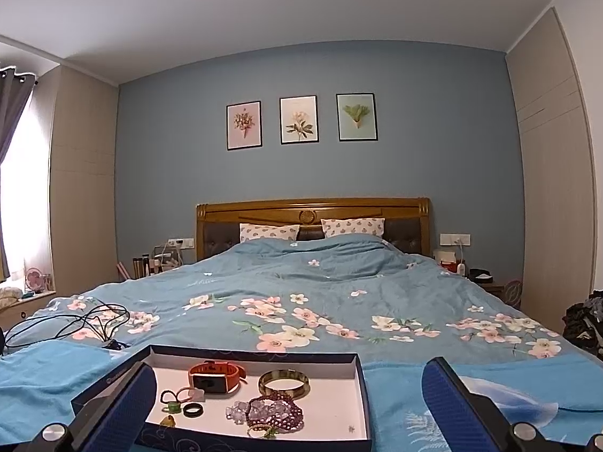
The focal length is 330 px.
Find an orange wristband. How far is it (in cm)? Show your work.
Position in the image: (215, 376)
Edge pixels: (188, 378), (244, 378)
Span in the image = 244 - 188 = 56 px
Actual span: about 6.8 cm
Depth = focal length * actual span / span in the image = 330 * 6.8 / 56 = 40.1 cm
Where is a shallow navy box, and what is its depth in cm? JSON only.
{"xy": [254, 451], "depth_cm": 24.3}
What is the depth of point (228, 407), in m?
0.341
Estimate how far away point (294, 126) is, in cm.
237.5
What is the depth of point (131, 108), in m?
2.622
